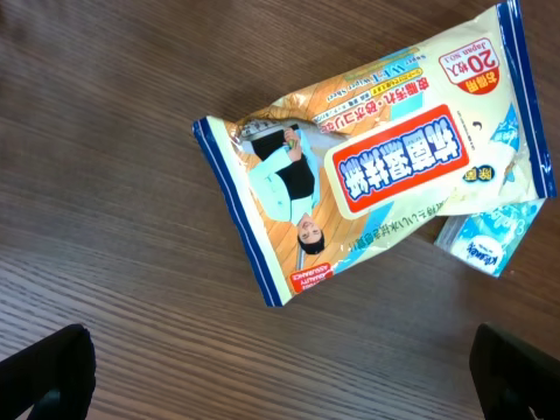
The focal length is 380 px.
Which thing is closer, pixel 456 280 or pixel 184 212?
pixel 184 212

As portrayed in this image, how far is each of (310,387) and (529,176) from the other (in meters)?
0.235

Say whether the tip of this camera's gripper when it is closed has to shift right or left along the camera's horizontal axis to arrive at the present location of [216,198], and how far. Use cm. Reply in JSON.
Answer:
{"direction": "left", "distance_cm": 4.5}

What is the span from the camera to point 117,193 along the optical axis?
25.9 cm

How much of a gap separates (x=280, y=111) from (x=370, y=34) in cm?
8.7

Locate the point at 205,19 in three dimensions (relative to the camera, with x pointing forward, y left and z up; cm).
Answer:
(24.2, 4.7, 12.2)

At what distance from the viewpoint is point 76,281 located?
0.884 feet

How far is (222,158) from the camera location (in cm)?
22.9

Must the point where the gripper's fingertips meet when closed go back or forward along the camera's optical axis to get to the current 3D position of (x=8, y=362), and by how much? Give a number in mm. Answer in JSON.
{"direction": "back", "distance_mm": 23}

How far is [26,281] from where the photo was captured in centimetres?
26.4

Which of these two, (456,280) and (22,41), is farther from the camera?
(456,280)

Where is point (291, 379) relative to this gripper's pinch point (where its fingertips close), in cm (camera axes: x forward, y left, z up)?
(21.9, -0.9, -10.8)

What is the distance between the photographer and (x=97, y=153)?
0.251 metres

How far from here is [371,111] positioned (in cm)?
24.0

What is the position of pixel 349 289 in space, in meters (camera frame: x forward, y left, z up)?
(0.302, -0.056, -0.064)

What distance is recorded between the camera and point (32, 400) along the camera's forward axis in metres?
0.074

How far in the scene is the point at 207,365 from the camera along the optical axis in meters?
0.300

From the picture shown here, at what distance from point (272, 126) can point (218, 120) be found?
32mm

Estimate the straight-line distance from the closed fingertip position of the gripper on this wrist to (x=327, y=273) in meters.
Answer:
0.163

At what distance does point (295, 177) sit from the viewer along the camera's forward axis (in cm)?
23.4

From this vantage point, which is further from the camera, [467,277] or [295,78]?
[467,277]

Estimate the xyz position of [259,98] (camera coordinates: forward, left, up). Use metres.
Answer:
(0.258, 0.014, 0.076)

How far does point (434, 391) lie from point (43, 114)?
0.381 metres

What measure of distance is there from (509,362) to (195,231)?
224 mm

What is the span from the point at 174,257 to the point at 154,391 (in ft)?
0.375
